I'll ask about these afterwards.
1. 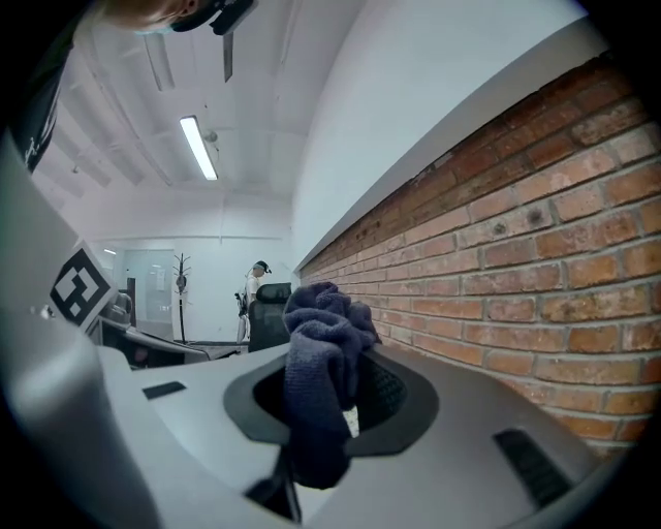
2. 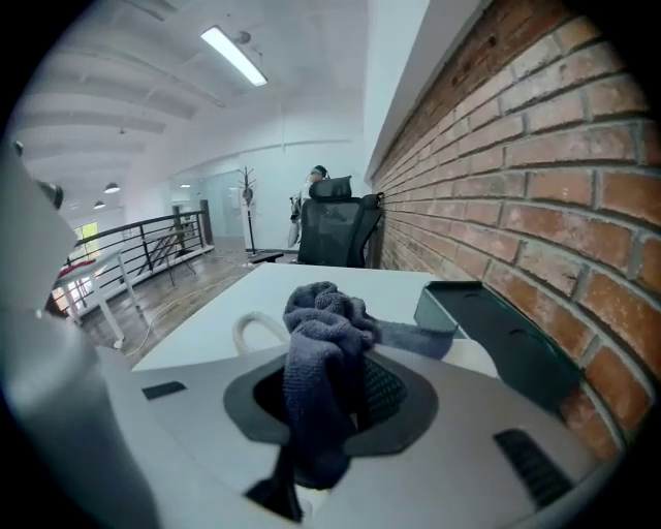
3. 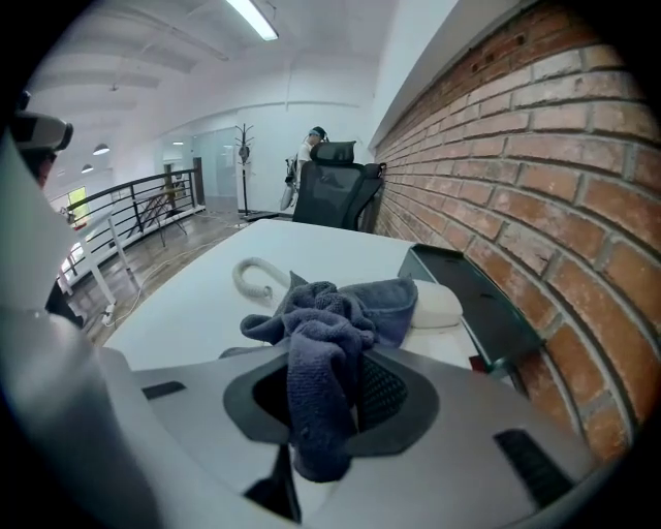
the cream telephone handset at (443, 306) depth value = 0.13 meters
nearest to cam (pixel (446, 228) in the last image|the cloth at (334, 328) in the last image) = the cloth at (334, 328) in the last image
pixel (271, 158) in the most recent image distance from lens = 2.49 meters
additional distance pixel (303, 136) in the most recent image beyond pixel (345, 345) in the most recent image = 2.20 meters
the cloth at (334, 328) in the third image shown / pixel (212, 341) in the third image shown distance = 0.17 meters
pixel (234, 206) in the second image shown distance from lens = 3.09 meters
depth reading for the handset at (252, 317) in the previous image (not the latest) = 0.26 meters
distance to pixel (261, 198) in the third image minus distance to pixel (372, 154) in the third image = 0.56 meters
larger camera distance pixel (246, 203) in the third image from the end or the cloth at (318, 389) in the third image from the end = pixel (246, 203) in the third image from the end
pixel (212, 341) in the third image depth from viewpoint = 0.15 meters
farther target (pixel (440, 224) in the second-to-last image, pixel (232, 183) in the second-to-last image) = pixel (232, 183) in the second-to-last image
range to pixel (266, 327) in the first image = 1.21 meters
